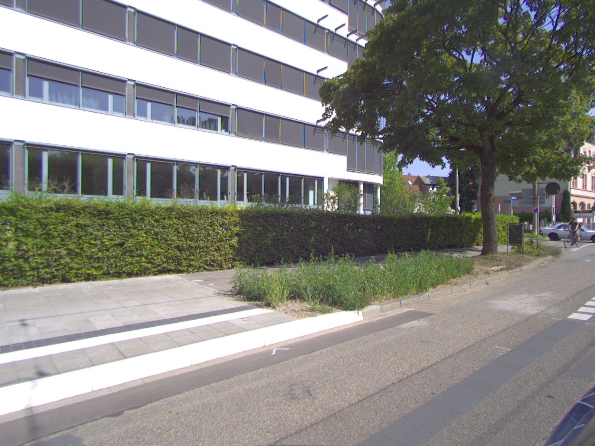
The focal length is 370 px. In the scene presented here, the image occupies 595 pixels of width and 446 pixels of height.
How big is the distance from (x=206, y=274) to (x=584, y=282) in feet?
30.8

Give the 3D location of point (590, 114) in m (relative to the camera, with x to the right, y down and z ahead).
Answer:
(10.14, -3.61, 12.88)

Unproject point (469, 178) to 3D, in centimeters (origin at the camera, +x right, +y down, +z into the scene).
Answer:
(2676, -673, 5777)

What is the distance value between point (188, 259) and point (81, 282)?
8.05 ft

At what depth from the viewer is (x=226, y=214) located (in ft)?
33.2

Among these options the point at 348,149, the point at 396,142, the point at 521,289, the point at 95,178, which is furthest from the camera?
the point at 348,149

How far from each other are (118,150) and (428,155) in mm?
12463

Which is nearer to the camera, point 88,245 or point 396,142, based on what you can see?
point 88,245

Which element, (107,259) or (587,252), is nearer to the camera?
(107,259)

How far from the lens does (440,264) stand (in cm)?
900

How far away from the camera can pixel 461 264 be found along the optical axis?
400 inches

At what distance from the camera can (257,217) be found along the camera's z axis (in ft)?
35.2

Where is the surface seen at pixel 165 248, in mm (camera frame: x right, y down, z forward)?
(-3249, 589, 9045)

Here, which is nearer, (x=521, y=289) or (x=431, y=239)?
(x=521, y=289)

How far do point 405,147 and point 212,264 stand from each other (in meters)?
6.68

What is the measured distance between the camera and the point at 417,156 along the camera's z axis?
11.1 m

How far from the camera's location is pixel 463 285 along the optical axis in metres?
8.52

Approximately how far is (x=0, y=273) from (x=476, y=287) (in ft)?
33.9

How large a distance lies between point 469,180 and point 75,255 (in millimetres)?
59891

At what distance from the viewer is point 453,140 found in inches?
547

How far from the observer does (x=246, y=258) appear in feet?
34.9

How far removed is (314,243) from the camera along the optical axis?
12.3 m

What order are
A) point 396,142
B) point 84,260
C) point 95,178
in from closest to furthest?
point 84,260 < point 396,142 < point 95,178
